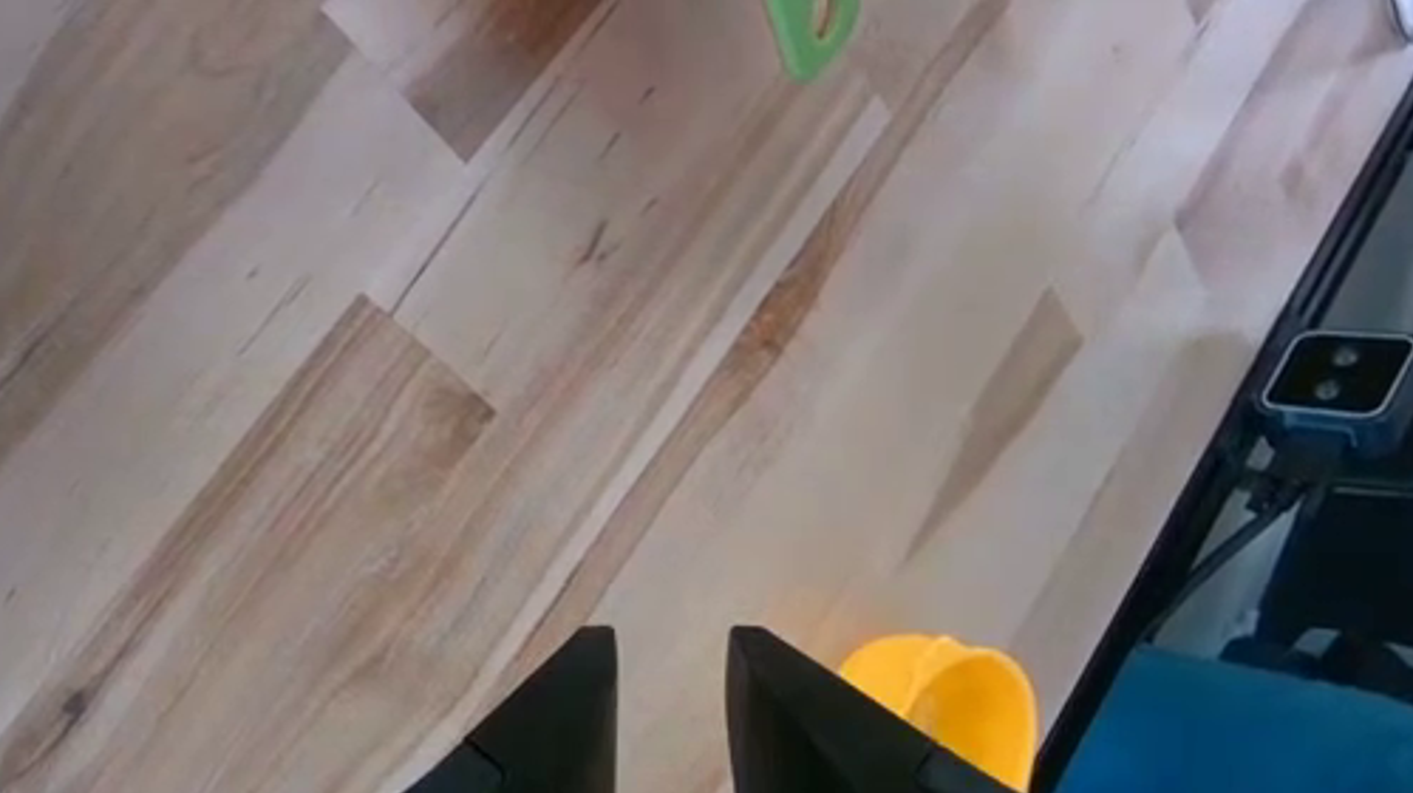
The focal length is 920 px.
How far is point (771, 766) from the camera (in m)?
0.086
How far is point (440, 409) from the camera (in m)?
0.222
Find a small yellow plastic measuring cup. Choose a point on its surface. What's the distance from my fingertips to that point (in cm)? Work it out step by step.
Where the fingertips would meet: at (682, 672), depth ~ 11.0 cm
Small yellow plastic measuring cup: at (952, 686), depth ~ 29.1 cm
Ahead = object depth - fingertip depth = 29.1 - 11.0 = 18.1 cm
Right of the fingertips ~ 10.3 cm
Down from the fingertips ~ 3.6 cm
Distance = sqrt(ahead**2 + right**2 + down**2) = sqrt(18.1**2 + 10.3**2 + 3.6**2) = 21.1 cm
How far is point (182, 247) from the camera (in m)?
0.189
